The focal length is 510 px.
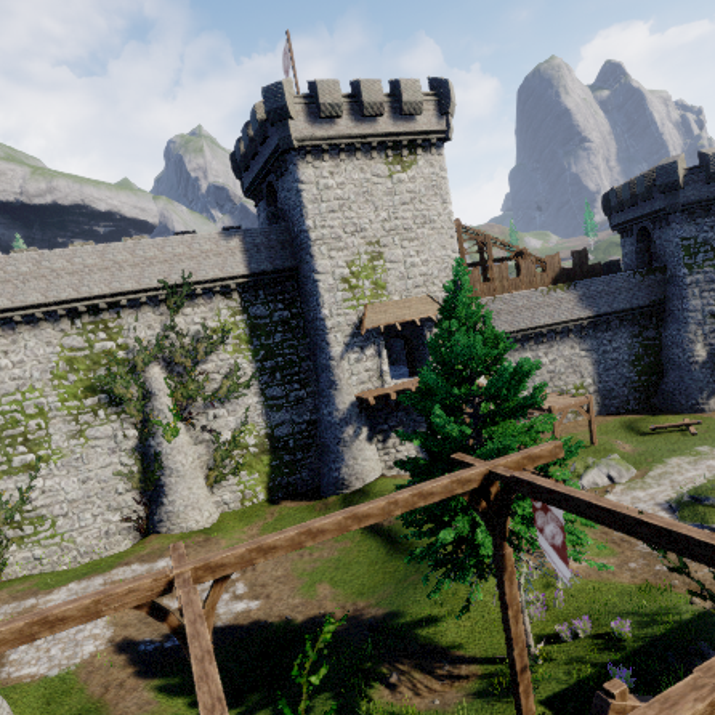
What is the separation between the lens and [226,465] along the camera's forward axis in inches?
1177

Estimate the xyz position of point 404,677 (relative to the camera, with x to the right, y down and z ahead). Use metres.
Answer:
(1.33, 9.15, 14.27)

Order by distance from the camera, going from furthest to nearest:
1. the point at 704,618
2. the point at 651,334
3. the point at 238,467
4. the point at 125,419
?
1. the point at 651,334
2. the point at 238,467
3. the point at 125,419
4. the point at 704,618

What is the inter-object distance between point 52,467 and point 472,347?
79.7 feet

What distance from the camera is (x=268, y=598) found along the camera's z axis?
2066 centimetres

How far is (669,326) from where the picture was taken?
36.8 m

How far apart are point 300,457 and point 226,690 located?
54.7 feet

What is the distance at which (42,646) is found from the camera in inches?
734

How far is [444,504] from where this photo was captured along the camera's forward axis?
44.1 ft

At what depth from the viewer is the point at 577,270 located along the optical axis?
37.2m

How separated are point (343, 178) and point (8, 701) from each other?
89.7ft

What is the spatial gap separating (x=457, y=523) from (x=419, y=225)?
22.4 meters

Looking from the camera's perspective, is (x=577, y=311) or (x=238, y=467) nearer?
(x=238, y=467)

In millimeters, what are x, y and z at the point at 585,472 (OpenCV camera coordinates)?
(12111, 6141, 27304)

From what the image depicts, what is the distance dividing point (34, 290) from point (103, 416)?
7.21 m

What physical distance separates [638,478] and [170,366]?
26126 mm

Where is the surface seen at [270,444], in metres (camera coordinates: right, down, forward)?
(-5.42, 5.40, 31.19)

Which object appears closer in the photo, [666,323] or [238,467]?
[238,467]

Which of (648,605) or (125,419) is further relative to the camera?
(125,419)

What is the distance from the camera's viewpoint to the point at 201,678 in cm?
527

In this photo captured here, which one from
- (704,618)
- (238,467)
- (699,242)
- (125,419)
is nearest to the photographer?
(704,618)

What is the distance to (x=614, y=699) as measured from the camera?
392 inches

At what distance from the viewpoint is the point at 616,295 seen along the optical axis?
37.0m
